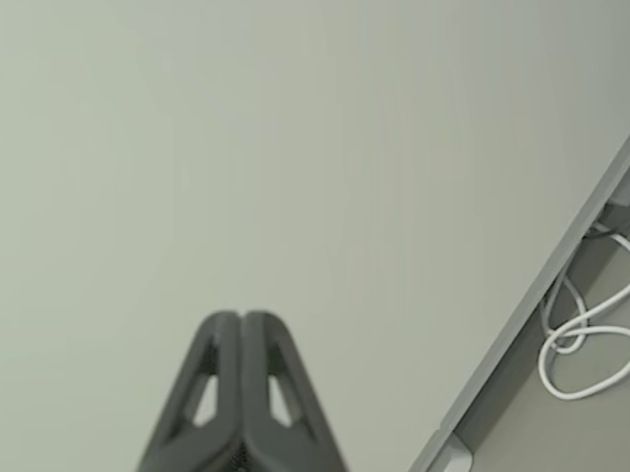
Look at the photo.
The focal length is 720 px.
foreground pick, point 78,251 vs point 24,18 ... point 24,18
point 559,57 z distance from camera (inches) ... 28.8
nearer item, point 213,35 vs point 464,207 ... point 213,35
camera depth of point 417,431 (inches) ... 36.3
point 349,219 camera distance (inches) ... 30.7
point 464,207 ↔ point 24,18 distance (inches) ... 18.9
